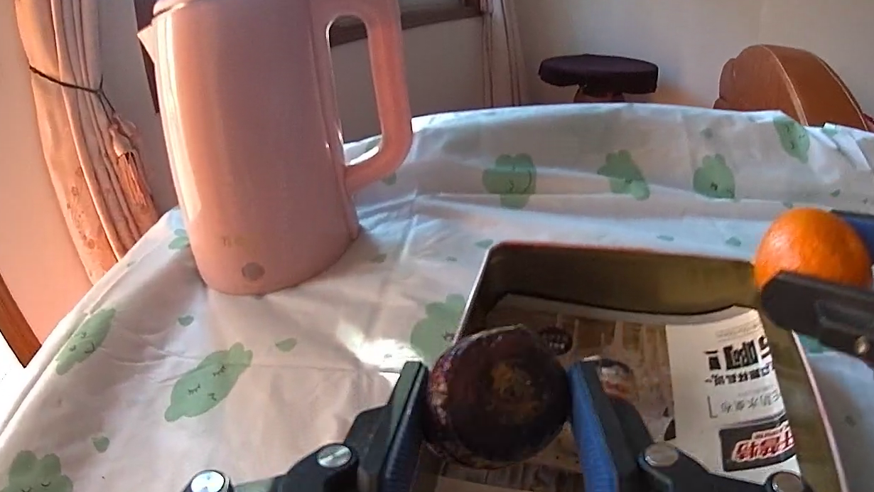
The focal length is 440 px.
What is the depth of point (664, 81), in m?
2.189
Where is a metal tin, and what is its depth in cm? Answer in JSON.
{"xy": [624, 269], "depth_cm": 22.0}
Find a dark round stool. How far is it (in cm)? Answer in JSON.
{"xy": [598, 73], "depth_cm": 182.4}
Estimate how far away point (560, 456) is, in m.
0.169
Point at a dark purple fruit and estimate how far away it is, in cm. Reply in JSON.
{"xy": [499, 405], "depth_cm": 10.1}
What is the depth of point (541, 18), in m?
2.218
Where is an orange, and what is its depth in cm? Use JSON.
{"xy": [811, 247], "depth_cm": 10.7}
